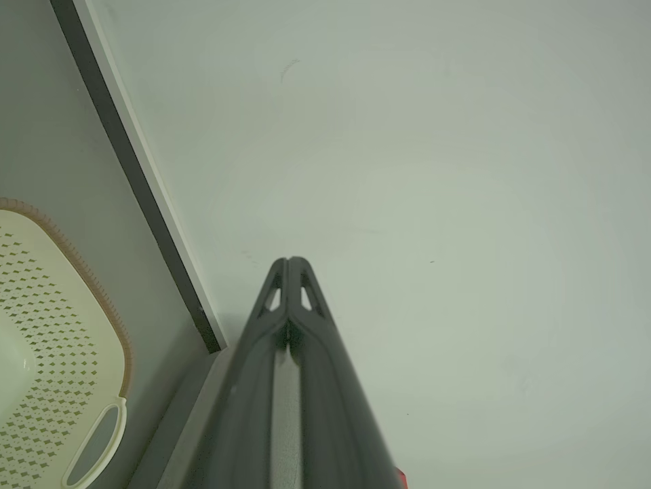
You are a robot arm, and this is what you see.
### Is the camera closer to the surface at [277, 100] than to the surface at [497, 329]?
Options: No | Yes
Yes

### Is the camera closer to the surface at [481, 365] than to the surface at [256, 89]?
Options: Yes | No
No

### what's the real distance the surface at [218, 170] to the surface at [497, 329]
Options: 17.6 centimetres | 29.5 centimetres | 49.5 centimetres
49.5 centimetres

